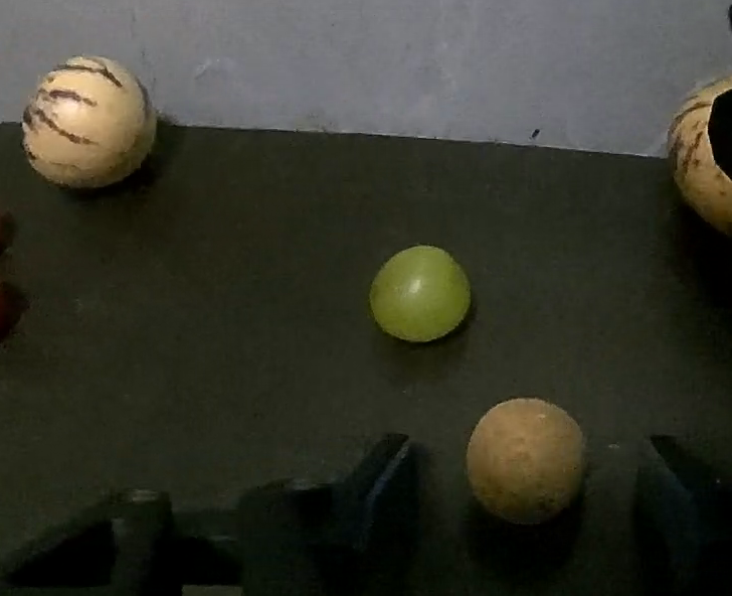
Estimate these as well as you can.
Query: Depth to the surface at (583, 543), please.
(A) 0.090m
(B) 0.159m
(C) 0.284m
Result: B
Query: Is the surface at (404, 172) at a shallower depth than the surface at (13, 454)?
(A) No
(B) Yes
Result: A
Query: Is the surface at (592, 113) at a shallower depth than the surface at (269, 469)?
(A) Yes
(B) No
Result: B
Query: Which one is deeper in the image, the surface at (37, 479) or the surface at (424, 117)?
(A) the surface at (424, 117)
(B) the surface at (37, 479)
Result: A
